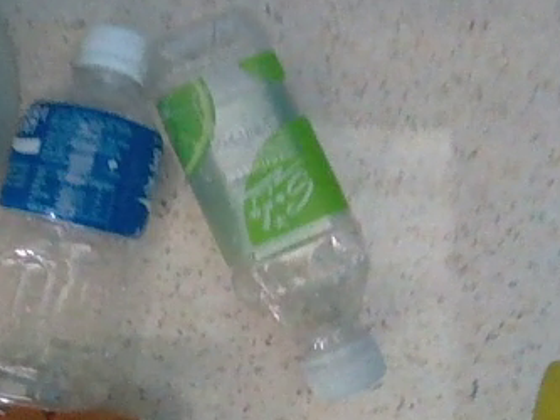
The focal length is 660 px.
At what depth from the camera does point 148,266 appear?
309 mm

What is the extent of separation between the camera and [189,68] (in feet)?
0.86

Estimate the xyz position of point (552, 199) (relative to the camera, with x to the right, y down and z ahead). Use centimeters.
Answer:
(12.4, -0.6, 32.0)

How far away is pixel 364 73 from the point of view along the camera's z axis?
12.70 inches

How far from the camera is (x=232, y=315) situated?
0.31 m

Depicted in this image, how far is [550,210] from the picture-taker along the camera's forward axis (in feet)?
1.05

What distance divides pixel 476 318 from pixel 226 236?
126 millimetres

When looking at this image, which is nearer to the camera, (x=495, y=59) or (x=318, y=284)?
(x=318, y=284)

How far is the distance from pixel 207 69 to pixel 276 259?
0.08 meters

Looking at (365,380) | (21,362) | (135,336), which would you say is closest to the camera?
(21,362)

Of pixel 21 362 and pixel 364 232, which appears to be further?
pixel 364 232

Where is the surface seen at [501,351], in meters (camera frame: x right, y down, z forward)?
(0.097, 0.062, 0.311)

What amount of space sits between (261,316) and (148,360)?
5.5 centimetres

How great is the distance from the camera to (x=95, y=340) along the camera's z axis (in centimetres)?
26.6

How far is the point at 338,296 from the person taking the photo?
26.4 cm

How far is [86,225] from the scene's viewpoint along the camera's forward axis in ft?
0.83

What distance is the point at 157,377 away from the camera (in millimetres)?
303

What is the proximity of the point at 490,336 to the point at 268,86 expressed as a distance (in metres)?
0.15

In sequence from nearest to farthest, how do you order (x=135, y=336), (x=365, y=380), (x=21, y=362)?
(x=21, y=362) < (x=365, y=380) < (x=135, y=336)

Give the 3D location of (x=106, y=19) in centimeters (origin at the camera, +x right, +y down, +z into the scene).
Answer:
(-8.8, -9.7, 32.1)

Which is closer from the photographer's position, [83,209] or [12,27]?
[83,209]

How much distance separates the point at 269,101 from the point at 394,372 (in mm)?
135

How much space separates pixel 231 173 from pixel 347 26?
11.5 cm
